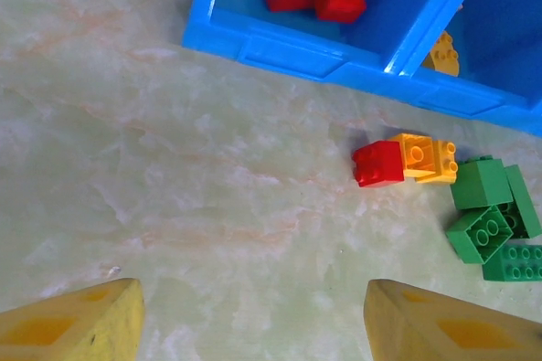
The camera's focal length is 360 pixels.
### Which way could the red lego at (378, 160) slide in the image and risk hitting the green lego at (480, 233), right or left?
right

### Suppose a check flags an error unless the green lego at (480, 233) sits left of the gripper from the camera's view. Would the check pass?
no

